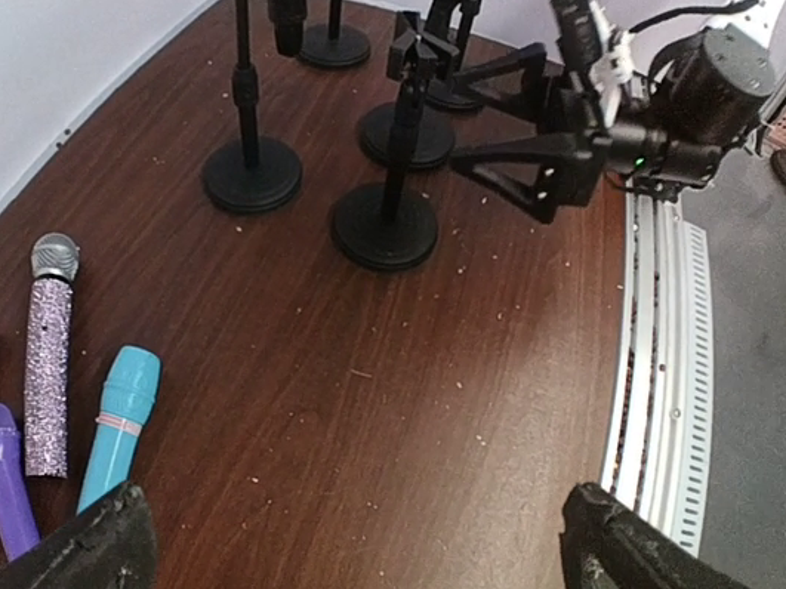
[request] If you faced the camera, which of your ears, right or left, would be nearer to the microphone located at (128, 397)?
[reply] right
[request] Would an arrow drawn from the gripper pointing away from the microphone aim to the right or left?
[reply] right
